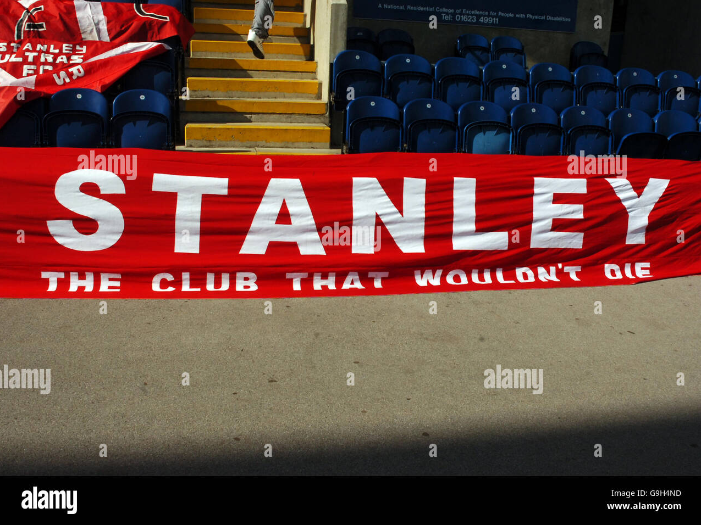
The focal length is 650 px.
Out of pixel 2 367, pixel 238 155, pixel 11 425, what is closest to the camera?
pixel 11 425

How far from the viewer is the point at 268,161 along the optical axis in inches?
235

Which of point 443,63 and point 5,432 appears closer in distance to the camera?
point 5,432

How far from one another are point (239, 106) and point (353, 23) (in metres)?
4.18

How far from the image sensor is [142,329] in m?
4.85

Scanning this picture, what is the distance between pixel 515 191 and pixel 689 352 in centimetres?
225

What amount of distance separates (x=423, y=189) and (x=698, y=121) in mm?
6395

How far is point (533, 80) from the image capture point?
10762 mm

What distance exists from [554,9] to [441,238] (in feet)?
30.7

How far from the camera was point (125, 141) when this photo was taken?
309 inches

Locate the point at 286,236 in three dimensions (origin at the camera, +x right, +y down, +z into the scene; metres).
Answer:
(-0.59, -0.24, 5.98)

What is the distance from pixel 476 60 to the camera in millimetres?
11981

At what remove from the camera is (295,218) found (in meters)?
6.00

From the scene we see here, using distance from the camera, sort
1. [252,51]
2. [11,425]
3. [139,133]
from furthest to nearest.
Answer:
1. [252,51]
2. [139,133]
3. [11,425]

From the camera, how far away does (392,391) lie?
403cm

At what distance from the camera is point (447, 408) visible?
385 cm

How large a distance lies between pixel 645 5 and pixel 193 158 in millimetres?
15544

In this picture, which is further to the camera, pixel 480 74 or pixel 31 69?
pixel 480 74

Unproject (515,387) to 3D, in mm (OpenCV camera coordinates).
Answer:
(1063, 807, 4159)

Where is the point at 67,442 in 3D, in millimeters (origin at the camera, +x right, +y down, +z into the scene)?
(-1449, 921, 3314)

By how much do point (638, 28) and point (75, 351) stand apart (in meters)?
17.4

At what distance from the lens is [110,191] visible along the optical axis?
5698mm

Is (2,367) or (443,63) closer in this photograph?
(2,367)
